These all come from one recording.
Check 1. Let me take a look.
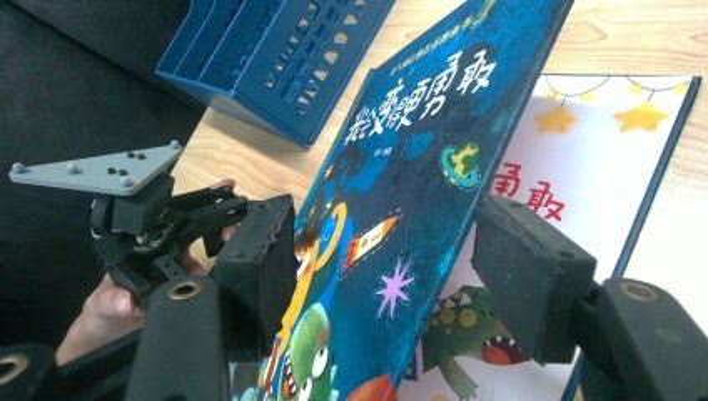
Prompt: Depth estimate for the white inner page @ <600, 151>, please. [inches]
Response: 7.4 inches

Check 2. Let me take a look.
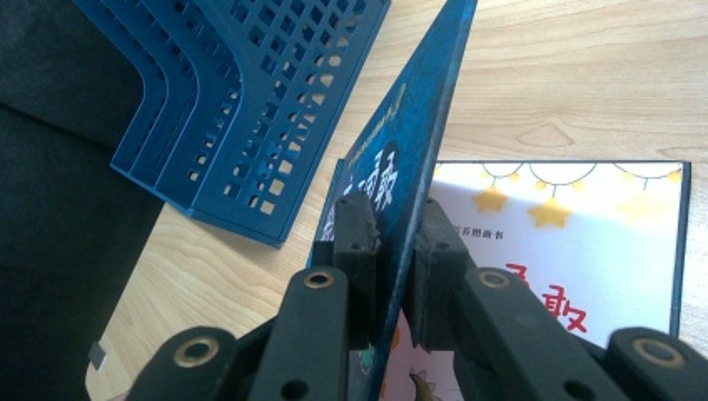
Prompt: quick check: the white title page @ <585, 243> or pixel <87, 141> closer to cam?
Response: the white title page @ <585, 243>

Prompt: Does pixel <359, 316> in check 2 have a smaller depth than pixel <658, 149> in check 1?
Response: yes

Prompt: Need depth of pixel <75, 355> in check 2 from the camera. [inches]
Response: 40.8 inches

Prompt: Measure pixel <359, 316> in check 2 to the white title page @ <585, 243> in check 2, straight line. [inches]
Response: 6.0 inches

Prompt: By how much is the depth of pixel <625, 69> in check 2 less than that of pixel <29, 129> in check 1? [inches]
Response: 28.3 inches

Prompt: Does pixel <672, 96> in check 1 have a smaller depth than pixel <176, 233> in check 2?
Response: yes

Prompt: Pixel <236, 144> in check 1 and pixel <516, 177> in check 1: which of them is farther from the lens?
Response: pixel <236, 144> in check 1

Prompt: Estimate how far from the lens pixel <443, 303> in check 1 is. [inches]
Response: 8.1 inches

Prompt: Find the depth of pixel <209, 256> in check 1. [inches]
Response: 12.2 inches

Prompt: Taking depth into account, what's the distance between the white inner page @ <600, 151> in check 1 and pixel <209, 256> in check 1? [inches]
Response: 11.4 inches

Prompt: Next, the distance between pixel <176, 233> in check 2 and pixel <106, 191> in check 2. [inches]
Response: 30.2 inches

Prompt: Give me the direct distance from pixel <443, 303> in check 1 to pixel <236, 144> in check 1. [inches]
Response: 12.9 inches

